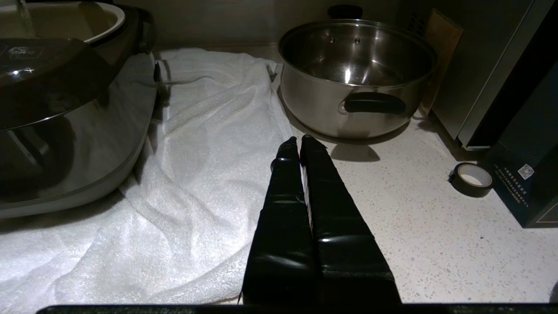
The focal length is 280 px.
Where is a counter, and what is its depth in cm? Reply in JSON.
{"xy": [436, 227], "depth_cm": 35.4}
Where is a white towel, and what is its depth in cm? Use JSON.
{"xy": [205, 144], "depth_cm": 43.9}
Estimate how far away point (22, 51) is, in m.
0.237
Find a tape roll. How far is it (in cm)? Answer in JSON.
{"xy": [471, 179], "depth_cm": 39.6}
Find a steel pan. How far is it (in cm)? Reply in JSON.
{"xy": [357, 74], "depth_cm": 54.1}
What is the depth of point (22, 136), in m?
0.243
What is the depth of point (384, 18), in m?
0.618
